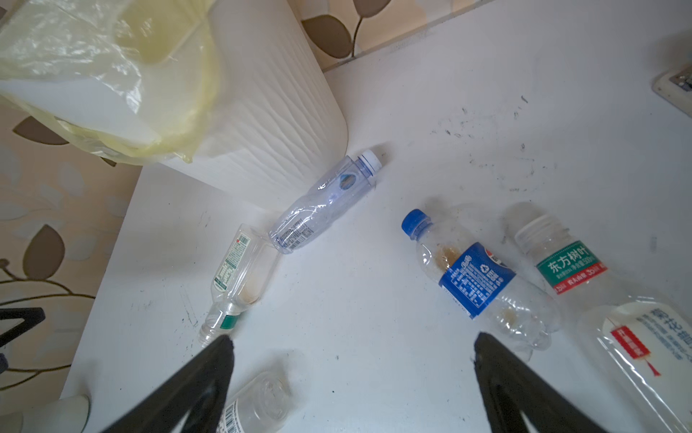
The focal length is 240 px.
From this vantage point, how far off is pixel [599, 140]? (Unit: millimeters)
The camera is 269 mm from pixel [599, 140].
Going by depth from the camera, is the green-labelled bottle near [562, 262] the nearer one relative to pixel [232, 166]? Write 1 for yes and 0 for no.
1
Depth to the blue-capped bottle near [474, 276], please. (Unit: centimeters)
I'd estimate 22 cm.
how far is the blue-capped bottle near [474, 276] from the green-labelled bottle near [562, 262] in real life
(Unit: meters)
About 0.07 m.
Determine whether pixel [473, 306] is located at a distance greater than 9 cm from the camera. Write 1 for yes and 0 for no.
1
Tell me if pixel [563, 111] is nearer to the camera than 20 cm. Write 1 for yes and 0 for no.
0
